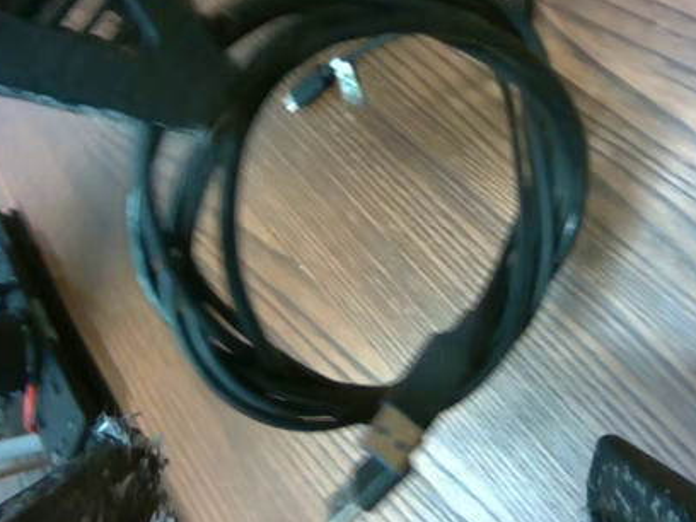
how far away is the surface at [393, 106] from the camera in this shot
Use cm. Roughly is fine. 25 centimetres
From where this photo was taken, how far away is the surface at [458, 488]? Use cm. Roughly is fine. 23 centimetres
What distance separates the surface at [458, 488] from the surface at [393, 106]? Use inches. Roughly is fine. 7 inches
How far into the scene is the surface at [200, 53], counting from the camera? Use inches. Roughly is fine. 4 inches
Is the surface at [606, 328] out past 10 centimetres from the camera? yes
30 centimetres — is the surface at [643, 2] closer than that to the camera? yes
